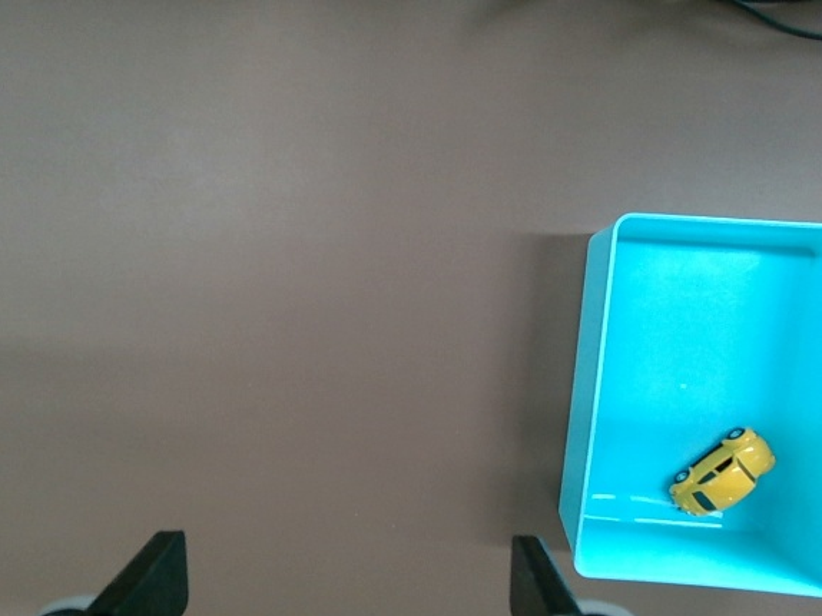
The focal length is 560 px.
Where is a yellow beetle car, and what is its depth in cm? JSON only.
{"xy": [719, 479], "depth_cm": 53.8}
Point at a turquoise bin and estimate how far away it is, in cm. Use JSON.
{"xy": [712, 318], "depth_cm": 55.5}
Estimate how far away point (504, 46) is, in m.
0.531
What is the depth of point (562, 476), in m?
0.585
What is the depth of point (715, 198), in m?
0.539
